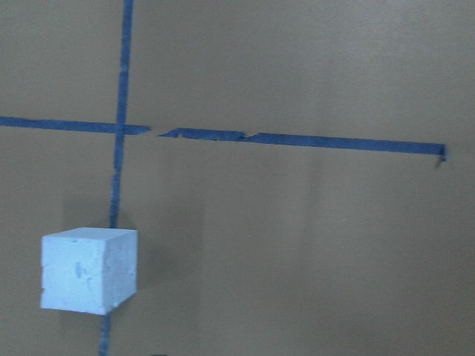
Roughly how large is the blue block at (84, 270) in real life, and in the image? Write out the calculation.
Real size: about 8.1 cm
Edge pixels: (42, 270), (135, 271)
Apparent size = sqrt((135 - 42)^2 + (271 - 270)^2) = 93 px
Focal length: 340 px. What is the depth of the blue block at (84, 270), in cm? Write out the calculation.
Depth = focal length * real size / apparent size = 340 * 8.1 / 93 = 29.6 cm
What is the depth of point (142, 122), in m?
0.343
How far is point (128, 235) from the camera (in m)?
0.322
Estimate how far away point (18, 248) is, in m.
0.357
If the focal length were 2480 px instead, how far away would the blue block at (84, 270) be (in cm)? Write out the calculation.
Depth = focal length * real size / apparent size = 2480 * 8.1 / 93 = 216.0 cm
